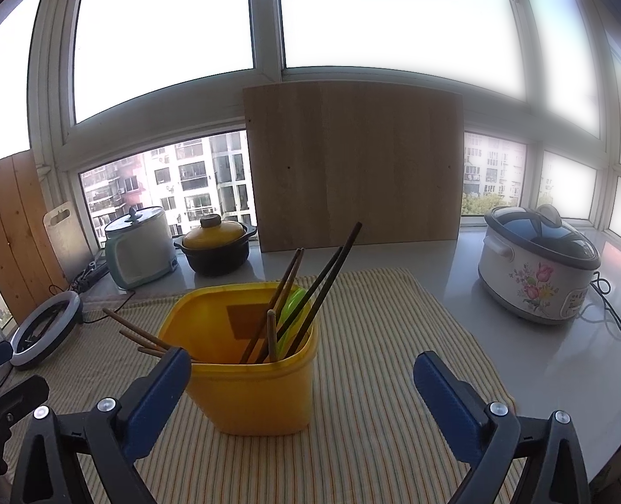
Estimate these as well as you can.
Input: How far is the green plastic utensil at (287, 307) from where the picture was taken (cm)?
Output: 26.3
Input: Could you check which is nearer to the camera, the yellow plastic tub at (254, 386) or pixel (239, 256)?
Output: yellow plastic tub at (254, 386)
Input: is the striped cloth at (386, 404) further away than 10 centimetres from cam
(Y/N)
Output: Y
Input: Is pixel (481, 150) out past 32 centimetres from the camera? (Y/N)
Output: Y
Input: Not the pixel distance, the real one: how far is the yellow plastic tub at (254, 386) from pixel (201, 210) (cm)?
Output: 66.1
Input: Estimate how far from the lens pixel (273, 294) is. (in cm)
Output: 27.4
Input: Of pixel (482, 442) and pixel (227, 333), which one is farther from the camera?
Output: pixel (227, 333)
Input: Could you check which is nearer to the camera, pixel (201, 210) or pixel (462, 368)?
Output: pixel (462, 368)
